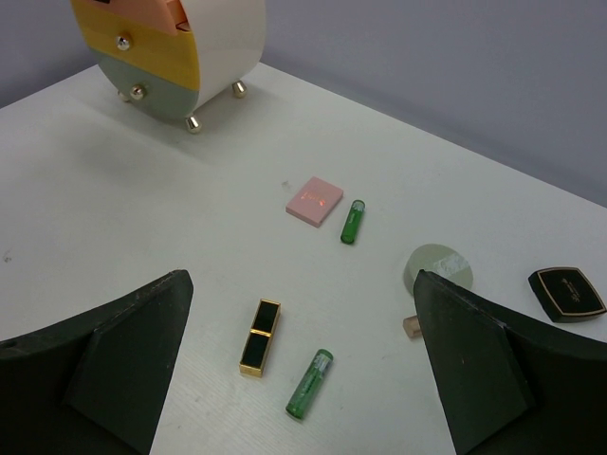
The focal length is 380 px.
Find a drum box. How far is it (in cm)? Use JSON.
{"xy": [191, 48], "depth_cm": 46.6}
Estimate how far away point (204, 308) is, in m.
0.413
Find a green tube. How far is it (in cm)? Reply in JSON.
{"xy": [310, 384], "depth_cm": 35.5}
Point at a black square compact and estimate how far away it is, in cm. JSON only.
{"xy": [568, 293], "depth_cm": 43.8}
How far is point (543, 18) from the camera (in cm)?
48.3
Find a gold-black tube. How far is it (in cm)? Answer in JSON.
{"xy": [258, 336], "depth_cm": 37.6}
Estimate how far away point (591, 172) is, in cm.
57.3
